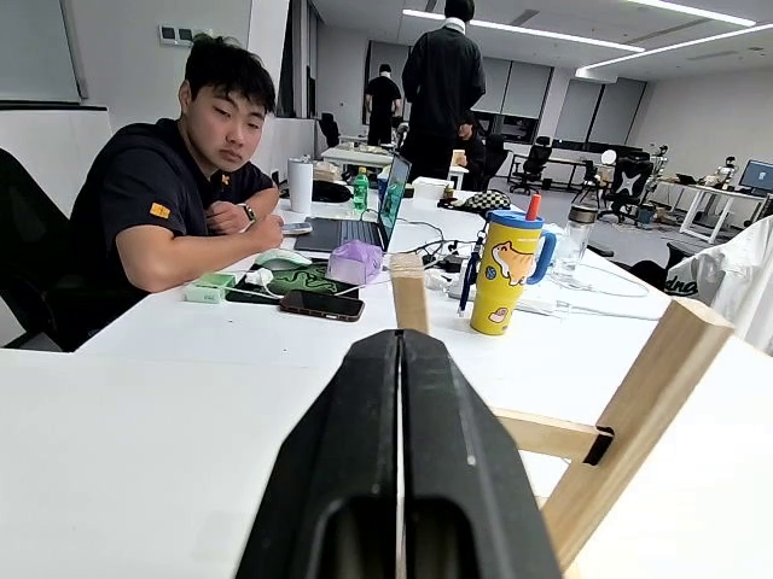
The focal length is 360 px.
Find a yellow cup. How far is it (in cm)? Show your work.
Pixel: (513, 235)
Endpoints: (503, 333), (524, 214)
Size in the image = √((524 - 503)² + (333 - 214)²) = 121 px
Physical size ≈ 20.6 cm
Depth = focal length × physical size / size in the image = 360 × 20.6 / 121 = 61.3 cm
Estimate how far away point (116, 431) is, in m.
0.379
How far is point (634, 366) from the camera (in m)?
0.159
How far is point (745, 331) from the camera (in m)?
1.217
